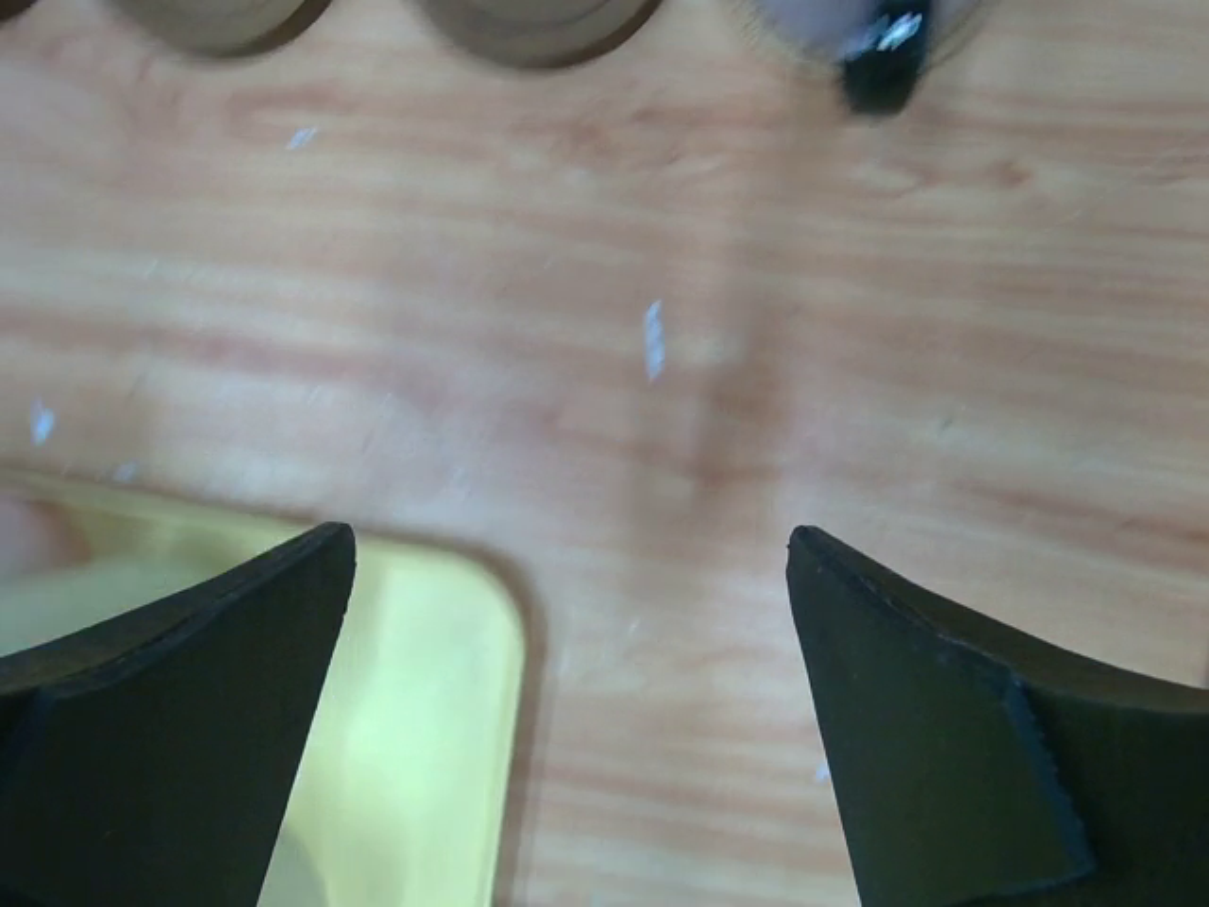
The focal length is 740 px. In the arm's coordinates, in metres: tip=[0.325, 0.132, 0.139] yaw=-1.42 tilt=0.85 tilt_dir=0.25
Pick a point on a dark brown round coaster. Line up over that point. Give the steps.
Dark brown round coaster: pixel (514, 33)
Spot straight below the gripper: (617, 493)
Offset right in the picture: about -0.036 m
Offset up in the picture: about 0.164 m
Picture right, in the arm's axes = (cos(yaw), sin(yaw)) = (cos(-1.42), sin(-1.42)) = (0.150, -0.989)
Picture up, in the arm's axes = (-sin(yaw), cos(yaw)) = (0.989, 0.150)
Move = offset right * picture right + offset up * picture up = -0.036 * (0.150, -0.989) + 0.164 * (0.989, 0.150) = (0.157, 0.060) m
Target = tip + move = (0.325, 0.132) + (0.157, 0.060) = (0.482, 0.192) m
Distance to move = sqrt(0.157^2 + 0.060^2) = 0.168 m
Lined up to begin with (within 0.02 m)? 0.168 >= 0.02, so no
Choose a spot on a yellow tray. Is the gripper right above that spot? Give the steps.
Yellow tray: pixel (397, 802)
Spot straight below the gripper: (617, 493)
Offset right in the picture: about -0.087 m
Offset up in the picture: about -0.123 m
Picture right, in the arm's axes = (cos(yaw), sin(yaw)) = (cos(-1.42), sin(-1.42)) = (0.150, -0.989)
Picture up, in the arm's axes = (-sin(yaw), cos(yaw)) = (0.989, 0.150)
Move = offset right * picture right + offset up * picture up = -0.087 * (0.150, -0.989) + (-0.123) * (0.989, 0.150) = (-0.135, 0.068) m
Target = tip + move = (0.325, 0.132) + (-0.135, 0.068) = (0.190, 0.200) m
Distance to move = sqrt((-0.135)^2 + 0.068^2) = 0.151 m
Lined up (within 0.02 m)? 0.151 >= 0.02, so no
